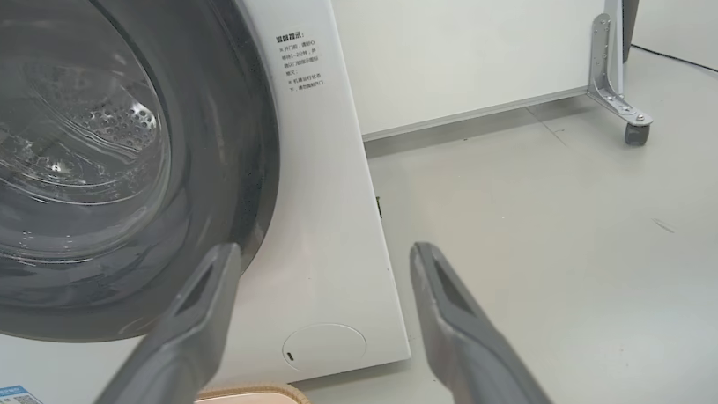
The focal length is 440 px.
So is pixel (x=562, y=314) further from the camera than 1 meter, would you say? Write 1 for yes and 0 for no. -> 0
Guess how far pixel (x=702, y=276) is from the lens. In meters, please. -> 0.646 meters
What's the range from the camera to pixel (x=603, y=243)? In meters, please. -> 0.750 meters
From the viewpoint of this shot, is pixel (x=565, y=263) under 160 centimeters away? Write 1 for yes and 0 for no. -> 1
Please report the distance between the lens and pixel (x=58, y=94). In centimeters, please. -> 44.0 centimeters
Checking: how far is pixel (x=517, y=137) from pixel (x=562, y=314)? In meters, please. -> 0.580 meters
